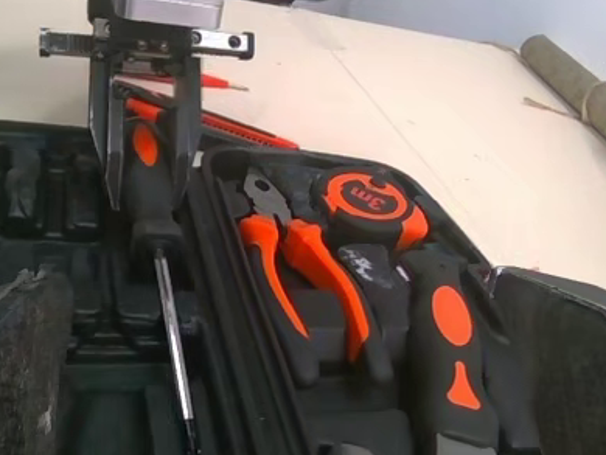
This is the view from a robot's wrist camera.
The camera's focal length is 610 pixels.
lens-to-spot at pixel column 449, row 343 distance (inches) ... 10.1
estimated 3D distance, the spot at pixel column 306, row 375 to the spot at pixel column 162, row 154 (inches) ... 5.5
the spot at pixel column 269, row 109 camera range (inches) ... 18.9
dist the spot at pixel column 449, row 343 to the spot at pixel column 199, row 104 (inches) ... 6.1
